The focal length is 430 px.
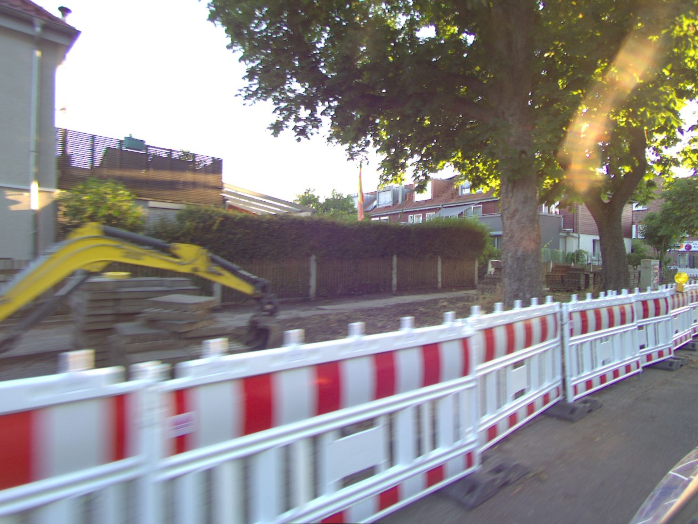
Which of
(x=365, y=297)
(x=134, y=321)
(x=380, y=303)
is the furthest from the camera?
(x=365, y=297)

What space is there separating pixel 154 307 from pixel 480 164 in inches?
501

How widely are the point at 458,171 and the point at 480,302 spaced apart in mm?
12035

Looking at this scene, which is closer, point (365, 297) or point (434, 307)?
point (434, 307)

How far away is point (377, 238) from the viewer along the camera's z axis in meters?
13.0

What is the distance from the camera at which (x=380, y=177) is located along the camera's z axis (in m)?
15.6

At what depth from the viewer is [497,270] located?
422 inches

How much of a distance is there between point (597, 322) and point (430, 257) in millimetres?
9745

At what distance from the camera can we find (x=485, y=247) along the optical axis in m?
16.7

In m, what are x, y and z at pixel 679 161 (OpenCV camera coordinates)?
(9.15, -2.67, 12.26)

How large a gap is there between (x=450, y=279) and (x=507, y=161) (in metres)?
7.82

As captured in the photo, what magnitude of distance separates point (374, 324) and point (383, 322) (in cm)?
20

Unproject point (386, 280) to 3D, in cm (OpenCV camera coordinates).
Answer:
(115, 53, 1327)

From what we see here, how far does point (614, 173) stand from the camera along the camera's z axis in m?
13.3

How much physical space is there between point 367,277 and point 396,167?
189 inches

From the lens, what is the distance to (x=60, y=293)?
376cm

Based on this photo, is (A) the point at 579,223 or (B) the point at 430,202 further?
(B) the point at 430,202

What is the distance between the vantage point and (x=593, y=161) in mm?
13997

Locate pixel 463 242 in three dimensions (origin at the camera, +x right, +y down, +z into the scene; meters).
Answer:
(4.20, -0.68, 15.93)

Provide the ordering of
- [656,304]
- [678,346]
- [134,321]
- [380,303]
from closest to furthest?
[134,321]
[656,304]
[678,346]
[380,303]

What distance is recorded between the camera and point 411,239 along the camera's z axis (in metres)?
14.0

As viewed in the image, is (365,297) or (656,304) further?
(365,297)

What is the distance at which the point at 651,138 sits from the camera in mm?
11654
